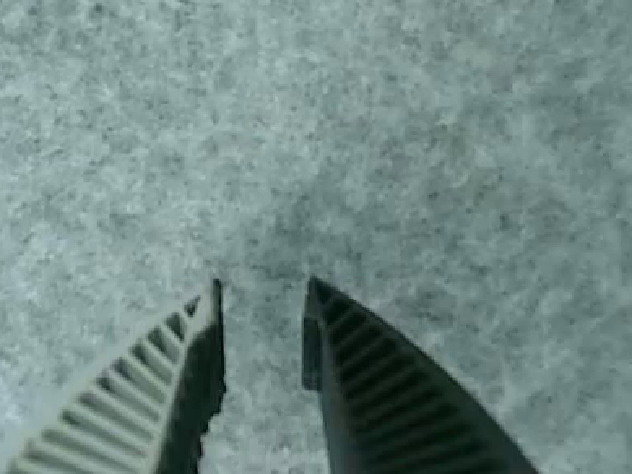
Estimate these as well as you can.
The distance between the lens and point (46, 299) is 131 mm.
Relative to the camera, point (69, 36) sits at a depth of 124 mm.
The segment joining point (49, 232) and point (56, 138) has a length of 17 mm.
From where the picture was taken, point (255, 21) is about 124 mm away.
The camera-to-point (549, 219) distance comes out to 131 mm.
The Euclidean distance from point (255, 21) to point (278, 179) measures 27 mm.
